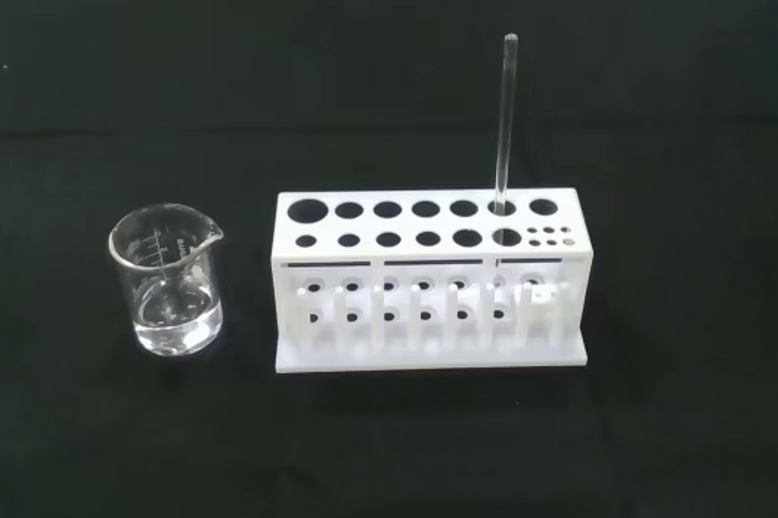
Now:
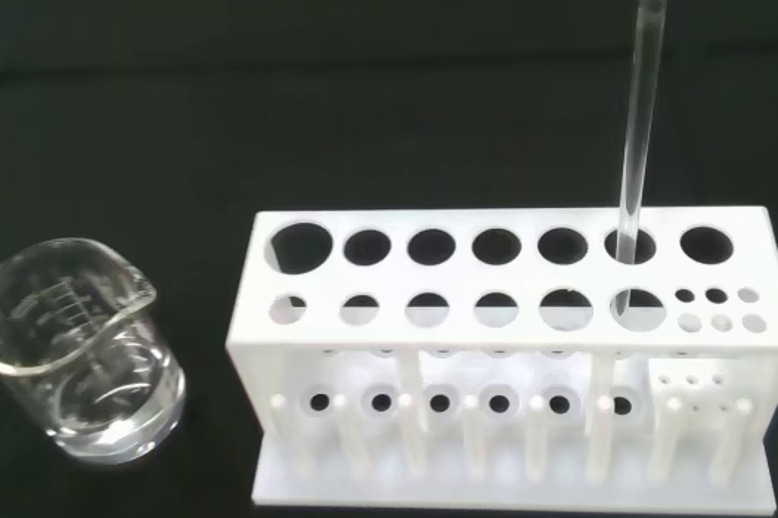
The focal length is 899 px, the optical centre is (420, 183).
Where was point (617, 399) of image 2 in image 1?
[496, 311]
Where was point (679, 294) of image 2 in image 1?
[529, 230]
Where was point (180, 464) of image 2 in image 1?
[225, 354]
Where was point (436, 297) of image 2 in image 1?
[393, 234]
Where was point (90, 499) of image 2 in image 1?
[167, 375]
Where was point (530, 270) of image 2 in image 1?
[446, 220]
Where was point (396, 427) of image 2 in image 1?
[363, 327]
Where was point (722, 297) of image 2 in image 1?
[552, 231]
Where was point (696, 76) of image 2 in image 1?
[540, 137]
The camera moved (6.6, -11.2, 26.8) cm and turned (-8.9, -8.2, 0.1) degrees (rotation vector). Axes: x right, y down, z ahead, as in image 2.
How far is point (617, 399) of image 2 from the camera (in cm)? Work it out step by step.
Match in image 1: (496, 311)
Lens distortion: small
Corrected for the turn = (496, 311) rotated by (8.9, 8.2, -0.1) degrees = (627, 171)
Disparity in y = 171 − 399 = -228 px
Pixels from centre = 171 − 183 = -12 px
Depth = (focal length × move down − pixels from centre × move ahead) / disparity = (899 × (-11.2) − (-12) × 26.8) / (-228) = (-10068.8 − (-321.6)) / (-228) = -9747.2 / (-228) = 42.8 cm
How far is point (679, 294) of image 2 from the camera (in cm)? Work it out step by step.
Match in image 1: (529, 230)
Lens distortion: small
Corrected for the turn = (529, 230) rotated by (8.9, 8.2, -0.1) degrees = (664, 89)
Disparity in y = 89 − 294 = -205 px
Pixels from centre = 89 − 183 = -94 px
Depth = (focal length × move down − pixels from centre × move ahead) / disparity = (899 × (-11.2) − (-94) × 26.8) / (-205) = (-10068.8 − (-2519.2)) / (-205) = -7549.6 / (-205) = 36.8 cm
